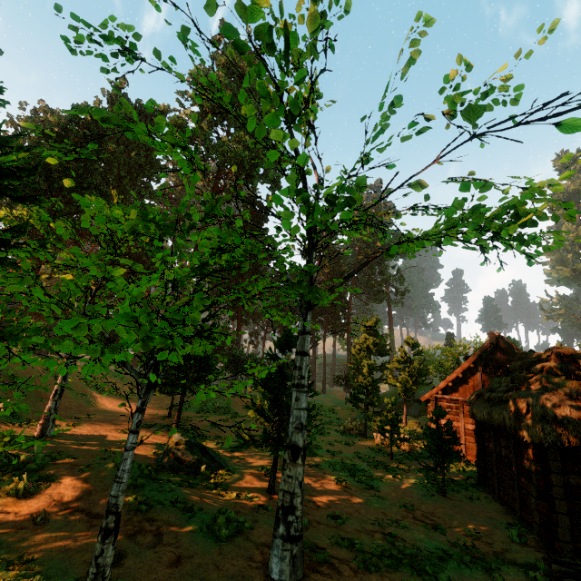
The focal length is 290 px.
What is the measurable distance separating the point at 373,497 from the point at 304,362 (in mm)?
8720

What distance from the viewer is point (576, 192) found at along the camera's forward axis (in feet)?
257

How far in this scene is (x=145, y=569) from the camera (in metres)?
5.86

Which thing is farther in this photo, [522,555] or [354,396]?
[354,396]

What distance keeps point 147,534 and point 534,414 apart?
12230 millimetres

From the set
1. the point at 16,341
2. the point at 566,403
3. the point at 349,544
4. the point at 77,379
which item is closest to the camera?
the point at 16,341

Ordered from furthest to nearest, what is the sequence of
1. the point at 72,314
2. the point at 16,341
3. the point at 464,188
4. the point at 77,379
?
the point at 77,379 > the point at 464,188 > the point at 72,314 > the point at 16,341

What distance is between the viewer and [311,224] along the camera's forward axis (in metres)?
7.25

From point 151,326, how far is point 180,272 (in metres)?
1.18

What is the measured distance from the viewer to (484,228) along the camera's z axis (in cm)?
801

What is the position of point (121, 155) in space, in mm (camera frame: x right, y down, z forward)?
(-20471, -16300, 35125)

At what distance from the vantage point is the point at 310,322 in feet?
25.7

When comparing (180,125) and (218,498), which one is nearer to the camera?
(218,498)

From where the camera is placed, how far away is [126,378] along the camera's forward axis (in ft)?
95.5

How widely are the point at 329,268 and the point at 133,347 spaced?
184 feet

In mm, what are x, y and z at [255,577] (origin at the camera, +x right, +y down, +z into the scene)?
(-731, 6012, 6078)

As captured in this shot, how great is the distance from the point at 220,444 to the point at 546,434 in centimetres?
1486

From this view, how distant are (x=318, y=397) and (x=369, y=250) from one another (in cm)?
3146

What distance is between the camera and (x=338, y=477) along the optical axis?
13.7m

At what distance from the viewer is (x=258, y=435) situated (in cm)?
1977

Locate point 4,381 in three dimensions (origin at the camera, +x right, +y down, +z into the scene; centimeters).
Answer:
(-1693, 539, 1717)

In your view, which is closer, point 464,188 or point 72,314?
point 72,314

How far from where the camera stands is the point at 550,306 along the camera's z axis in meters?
76.4
